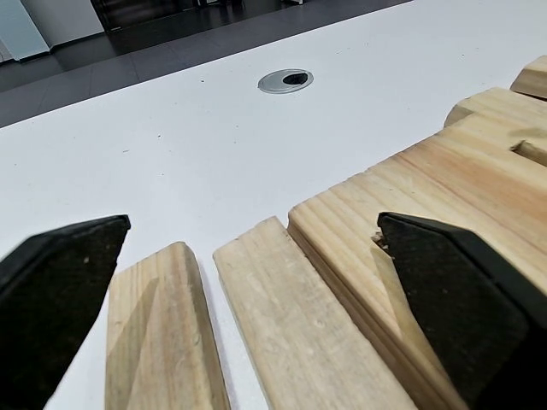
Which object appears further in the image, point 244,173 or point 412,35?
point 412,35

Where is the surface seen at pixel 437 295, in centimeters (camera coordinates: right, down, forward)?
(4.3, 2.1, 6.7)

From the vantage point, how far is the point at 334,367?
81 mm

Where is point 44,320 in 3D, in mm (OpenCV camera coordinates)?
(-51, 24, 58)

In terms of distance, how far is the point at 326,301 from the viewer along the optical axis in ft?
0.32

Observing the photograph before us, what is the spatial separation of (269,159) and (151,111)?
195mm

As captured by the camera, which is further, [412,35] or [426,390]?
[412,35]

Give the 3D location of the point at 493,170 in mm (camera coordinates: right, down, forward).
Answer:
(107, -21, 124)

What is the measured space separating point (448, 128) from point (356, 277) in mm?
118

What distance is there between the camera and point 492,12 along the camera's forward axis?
398 mm

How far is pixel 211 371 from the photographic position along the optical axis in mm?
90

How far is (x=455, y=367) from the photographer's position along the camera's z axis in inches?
2.39

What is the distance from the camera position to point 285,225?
0.16 m

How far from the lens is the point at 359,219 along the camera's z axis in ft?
0.38

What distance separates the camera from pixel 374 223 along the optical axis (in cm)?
11.5

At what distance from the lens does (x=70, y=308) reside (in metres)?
0.07

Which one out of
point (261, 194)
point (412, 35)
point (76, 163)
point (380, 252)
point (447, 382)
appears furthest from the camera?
point (412, 35)

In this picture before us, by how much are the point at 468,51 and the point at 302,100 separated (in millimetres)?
219

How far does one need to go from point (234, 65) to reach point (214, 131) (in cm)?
18.2

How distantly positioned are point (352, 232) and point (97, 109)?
380 mm

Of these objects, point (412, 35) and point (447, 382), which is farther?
point (412, 35)

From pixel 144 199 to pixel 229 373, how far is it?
0.481 ft

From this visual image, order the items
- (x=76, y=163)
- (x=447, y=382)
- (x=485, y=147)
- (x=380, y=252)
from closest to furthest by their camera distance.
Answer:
(x=447, y=382) → (x=380, y=252) → (x=485, y=147) → (x=76, y=163)
